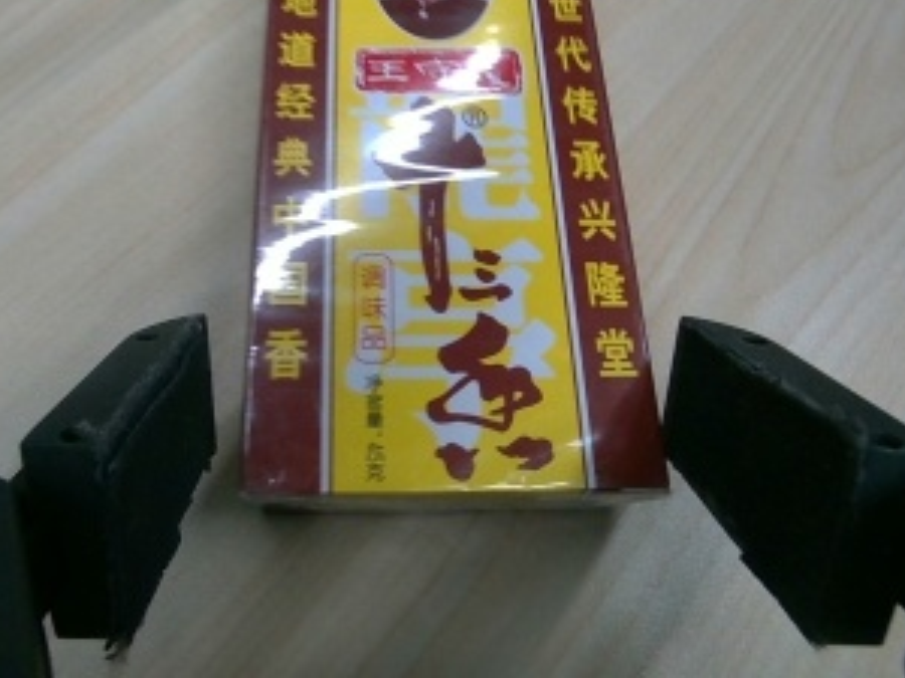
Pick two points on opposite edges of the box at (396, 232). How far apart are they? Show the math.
Actual size ≈ 6.2 cm
Edges: (257, 232), (628, 232)
Size in pixels = 628 - 257 = 371 px
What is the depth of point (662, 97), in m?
0.143
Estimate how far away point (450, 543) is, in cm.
11.1
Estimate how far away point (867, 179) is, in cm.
13.8
